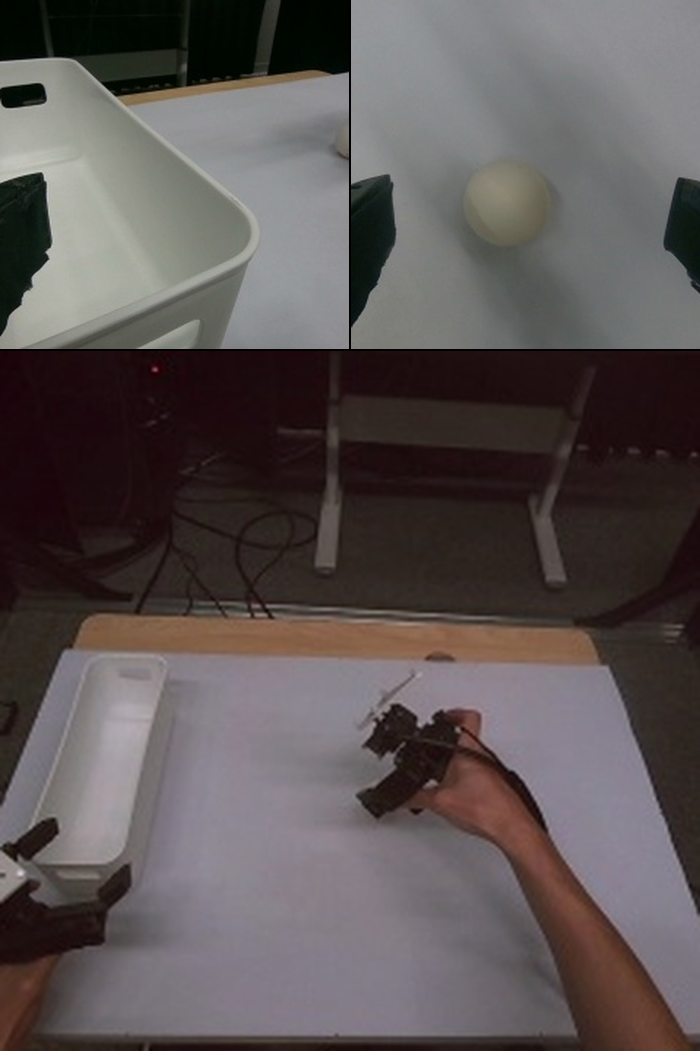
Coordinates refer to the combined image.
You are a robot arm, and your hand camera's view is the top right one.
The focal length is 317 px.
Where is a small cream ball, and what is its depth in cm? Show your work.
Pixel: (507, 202)
Edge pixels: (463, 203), (551, 203)
Size in the image = 551 - 463 = 88 px
Real size ≈ 3.9 cm
Depth = focal length * real size / size in the image = 317 * 3.9 / 88 = 14.0 cm
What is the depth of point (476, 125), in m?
0.172
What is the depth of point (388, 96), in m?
0.169
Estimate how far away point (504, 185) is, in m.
0.134
